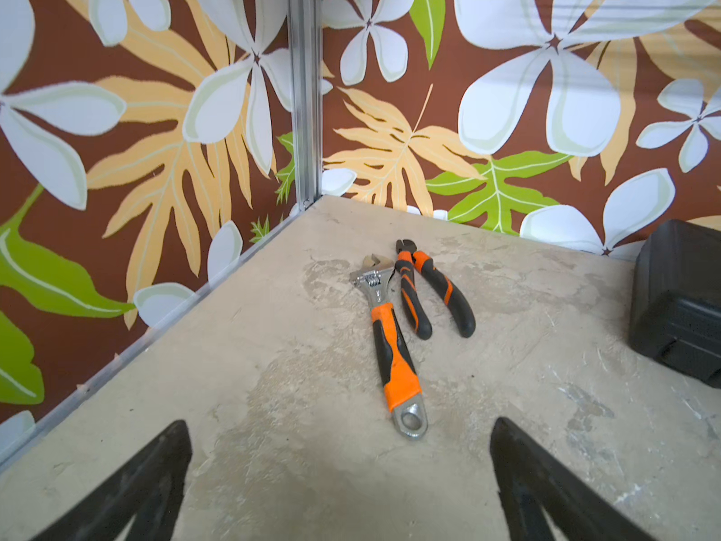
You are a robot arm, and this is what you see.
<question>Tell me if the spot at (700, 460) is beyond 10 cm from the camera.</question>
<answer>Yes</answer>
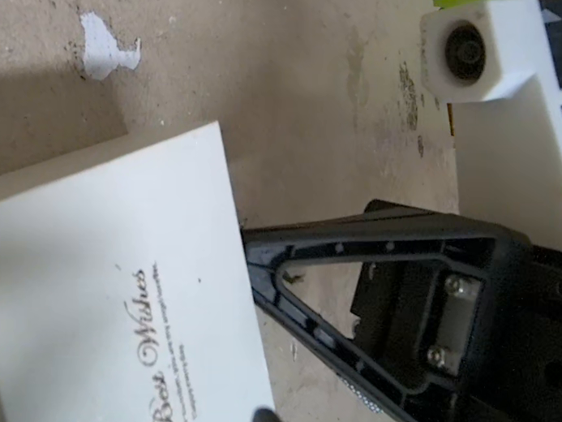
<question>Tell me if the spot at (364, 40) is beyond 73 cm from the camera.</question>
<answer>No</answer>
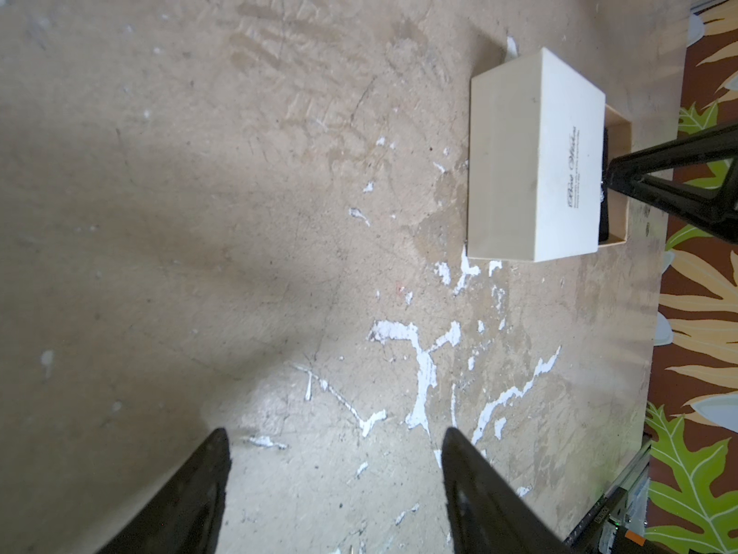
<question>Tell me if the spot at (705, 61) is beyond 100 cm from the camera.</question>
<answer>No</answer>
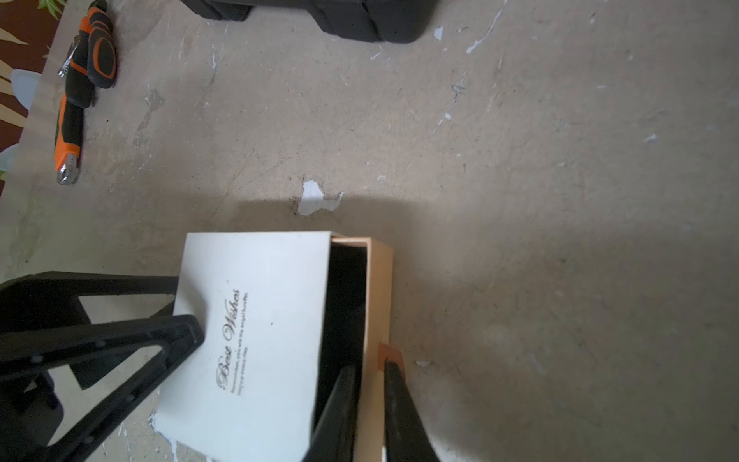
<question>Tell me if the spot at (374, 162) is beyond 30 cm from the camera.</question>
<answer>No</answer>
